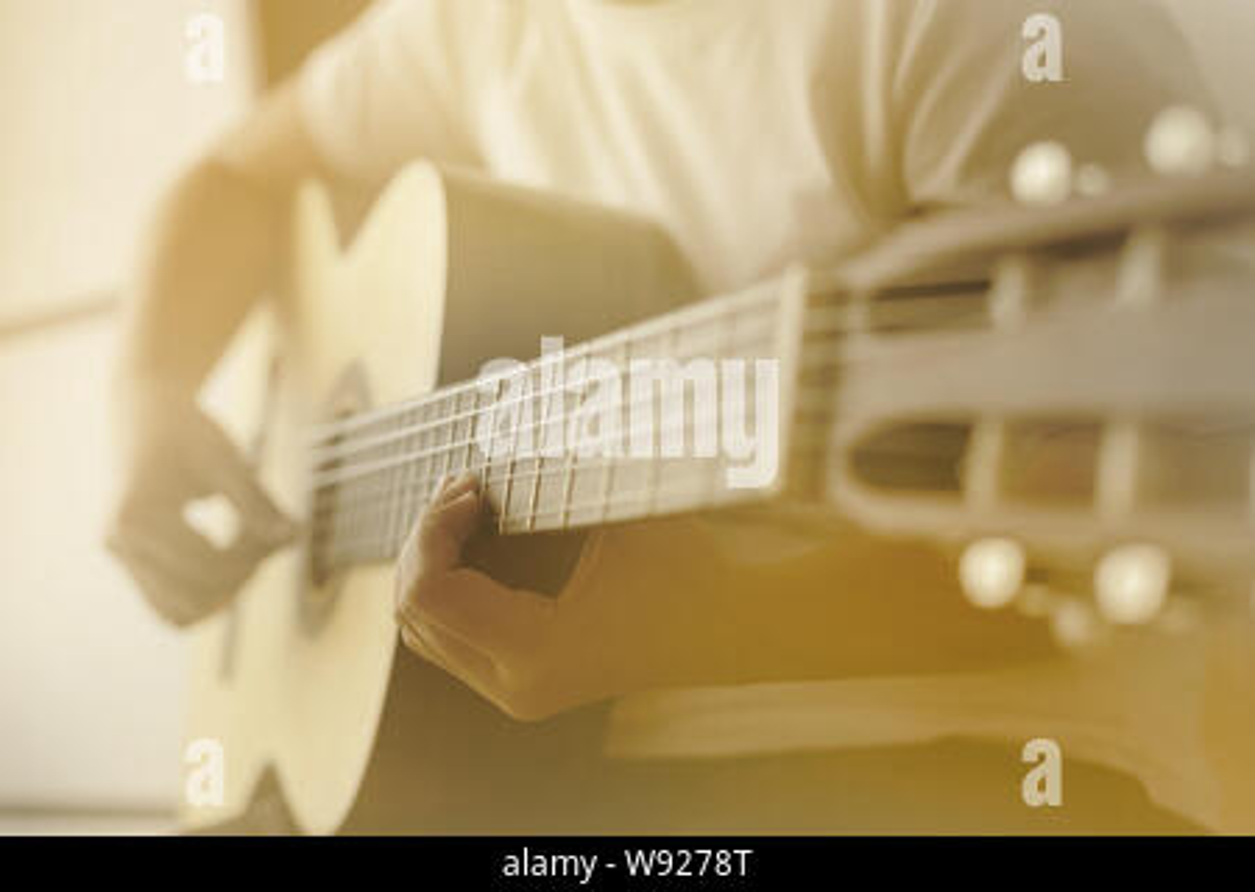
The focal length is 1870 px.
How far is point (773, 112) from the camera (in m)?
0.930
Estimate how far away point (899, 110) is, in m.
0.882
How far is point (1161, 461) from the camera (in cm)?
63.4
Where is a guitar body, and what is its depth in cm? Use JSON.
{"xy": [361, 355], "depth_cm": 106.4}
